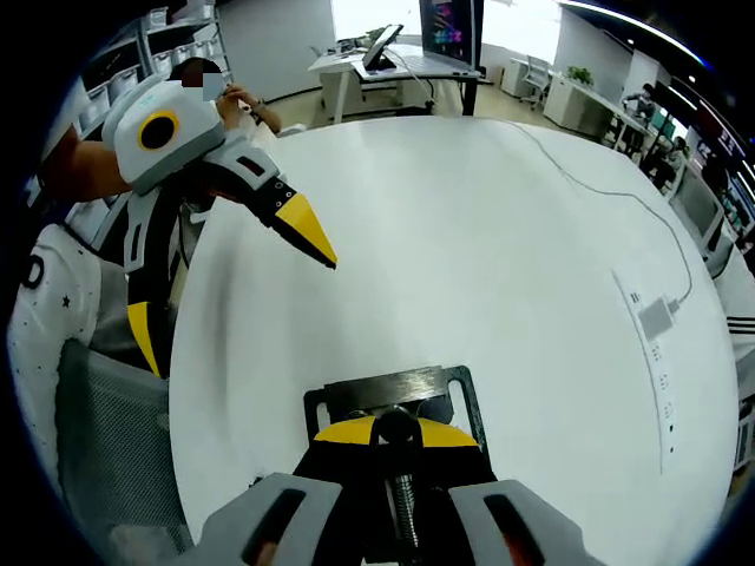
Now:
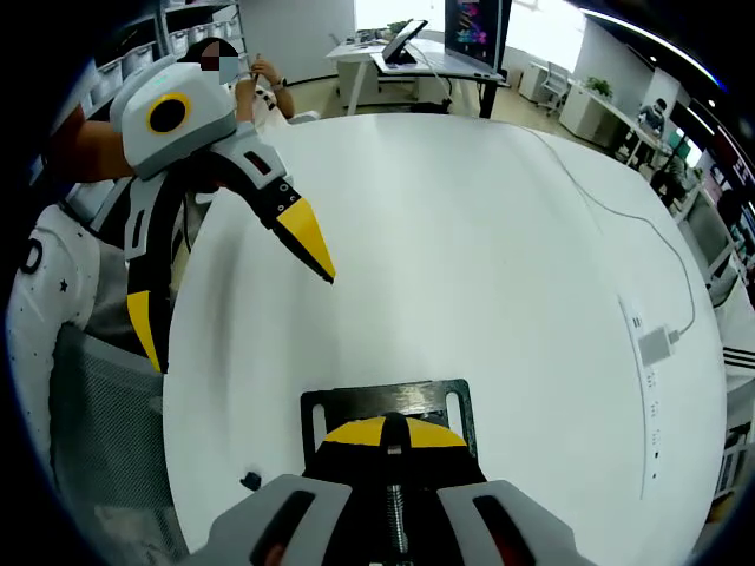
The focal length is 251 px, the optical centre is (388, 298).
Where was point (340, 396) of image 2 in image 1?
[343, 389]
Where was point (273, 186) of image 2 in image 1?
[268, 186]
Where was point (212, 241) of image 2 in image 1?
[209, 252]
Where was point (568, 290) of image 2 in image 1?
[562, 272]
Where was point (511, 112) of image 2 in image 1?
[494, 108]
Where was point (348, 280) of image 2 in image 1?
[344, 278]
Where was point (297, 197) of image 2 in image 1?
[293, 192]
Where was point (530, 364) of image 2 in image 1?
[531, 347]
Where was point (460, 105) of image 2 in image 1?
[444, 106]
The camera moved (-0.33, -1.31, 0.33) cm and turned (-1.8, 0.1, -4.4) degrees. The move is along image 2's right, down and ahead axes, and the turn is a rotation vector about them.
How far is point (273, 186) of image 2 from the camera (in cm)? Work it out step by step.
Same point in image 1: (268, 186)
Lens distortion: too large to triangulate
Depth by eye ≈ 12.3 cm
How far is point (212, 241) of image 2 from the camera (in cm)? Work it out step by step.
Same point in image 1: (209, 252)
Lens distortion: too large to triangulate
Depth by eye ≈ 26.6 cm
